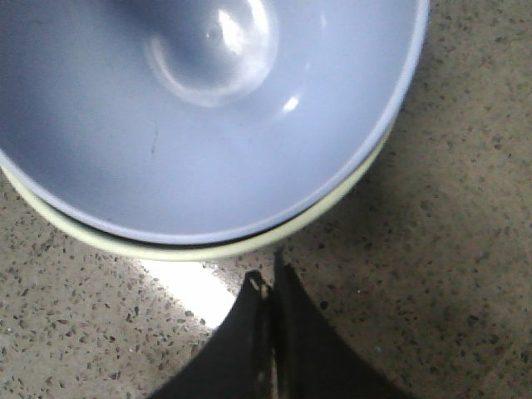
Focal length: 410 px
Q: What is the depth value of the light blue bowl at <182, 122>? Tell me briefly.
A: The distance from the camera to the light blue bowl at <182, 122> is 6.3 in.
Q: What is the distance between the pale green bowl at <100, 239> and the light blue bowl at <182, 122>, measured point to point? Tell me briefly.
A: Straight-line distance, the pale green bowl at <100, 239> to the light blue bowl at <182, 122>: 2.4 in.
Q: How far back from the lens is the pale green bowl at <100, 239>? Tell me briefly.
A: The depth of the pale green bowl at <100, 239> is 4.6 in.
